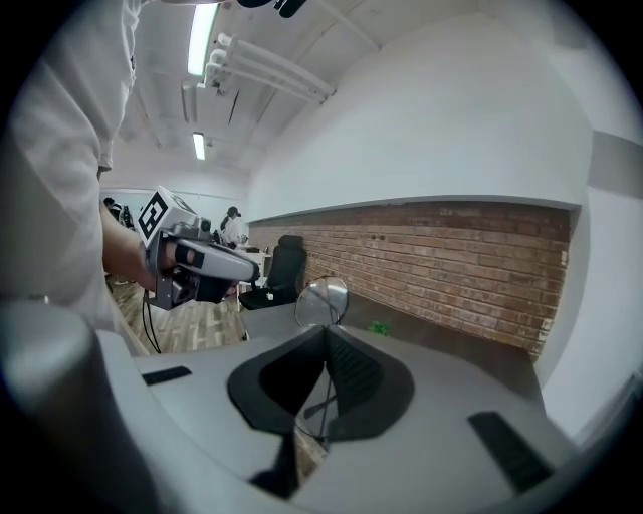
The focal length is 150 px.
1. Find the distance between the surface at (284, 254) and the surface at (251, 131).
about 107.8 in
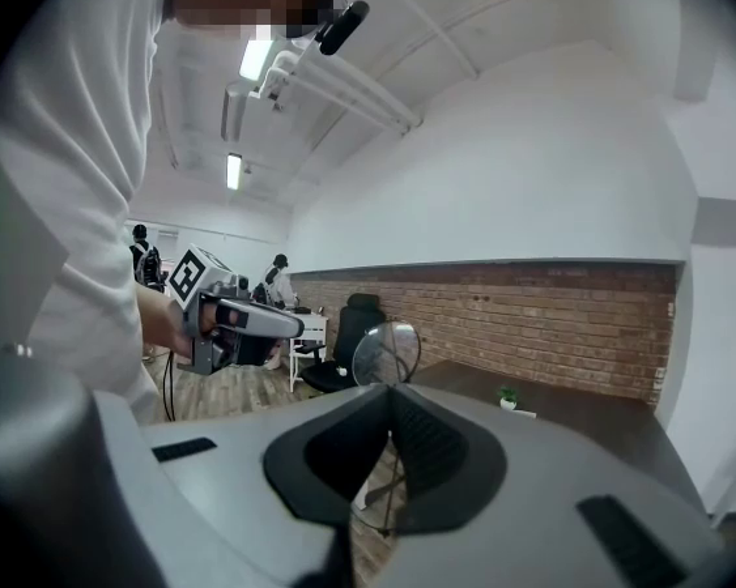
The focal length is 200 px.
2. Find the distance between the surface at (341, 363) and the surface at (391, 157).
about 82.3 in
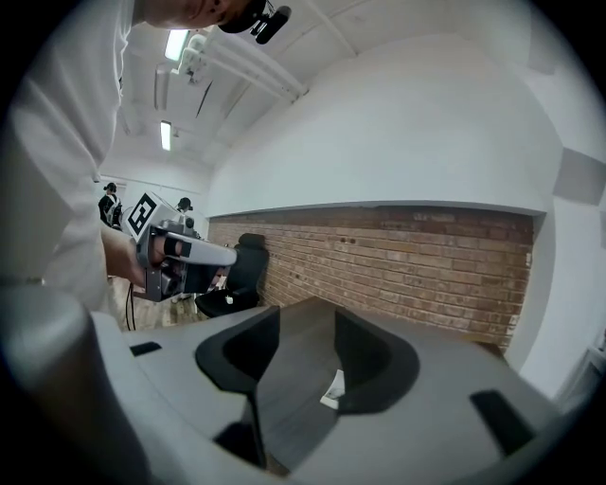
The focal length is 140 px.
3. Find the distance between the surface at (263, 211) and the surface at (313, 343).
about 55.3 in
